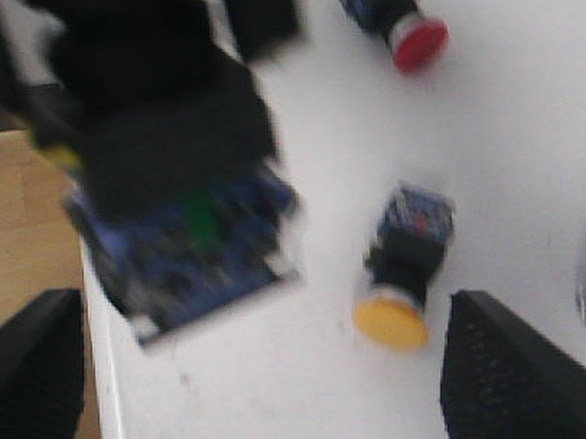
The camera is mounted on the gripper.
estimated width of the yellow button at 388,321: 0.039 m.
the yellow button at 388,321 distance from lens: 0.360 m.
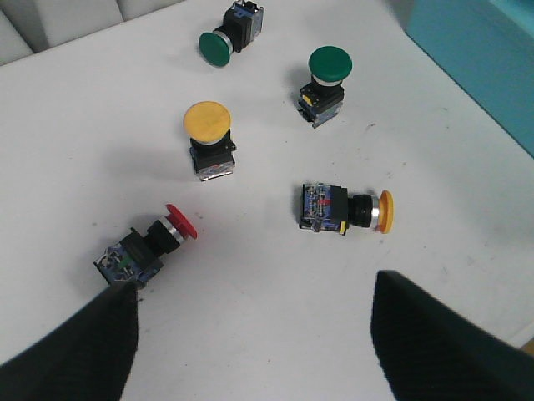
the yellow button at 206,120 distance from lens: 0.323 m.
